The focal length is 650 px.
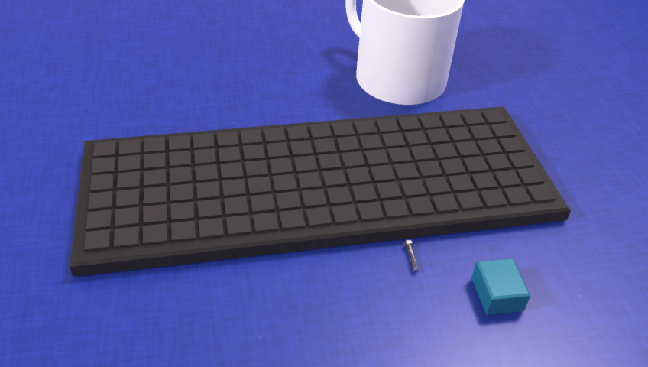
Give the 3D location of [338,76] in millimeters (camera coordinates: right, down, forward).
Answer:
(14, -103, 624)

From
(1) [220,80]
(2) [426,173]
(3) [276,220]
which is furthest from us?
(1) [220,80]

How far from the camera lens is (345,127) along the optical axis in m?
0.540

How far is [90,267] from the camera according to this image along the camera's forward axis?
0.433 m

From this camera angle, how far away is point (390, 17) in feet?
1.778

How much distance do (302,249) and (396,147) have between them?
125 mm

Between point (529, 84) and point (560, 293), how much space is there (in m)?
0.252

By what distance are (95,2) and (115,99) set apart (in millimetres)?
183

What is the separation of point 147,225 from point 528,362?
0.266m

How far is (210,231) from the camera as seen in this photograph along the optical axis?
1.477 ft

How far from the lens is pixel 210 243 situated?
0.446 m

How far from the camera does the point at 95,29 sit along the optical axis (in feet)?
2.183

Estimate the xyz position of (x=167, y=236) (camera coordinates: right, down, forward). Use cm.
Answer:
(-10.7, 3.7, 44.9)

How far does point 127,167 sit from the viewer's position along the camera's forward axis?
0.493m

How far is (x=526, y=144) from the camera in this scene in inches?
21.21

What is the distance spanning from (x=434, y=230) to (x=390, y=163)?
7.0 centimetres

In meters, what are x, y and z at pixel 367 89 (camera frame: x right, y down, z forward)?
(0.040, -0.087, 0.605)

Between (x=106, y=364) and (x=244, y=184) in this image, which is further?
(x=244, y=184)

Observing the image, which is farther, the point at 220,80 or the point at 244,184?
the point at 220,80

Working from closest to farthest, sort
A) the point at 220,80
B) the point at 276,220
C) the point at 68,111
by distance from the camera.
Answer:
the point at 276,220 < the point at 68,111 < the point at 220,80

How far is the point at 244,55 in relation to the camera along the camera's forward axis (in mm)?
643

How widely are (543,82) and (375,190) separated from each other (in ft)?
0.805

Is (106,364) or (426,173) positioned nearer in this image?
(106,364)
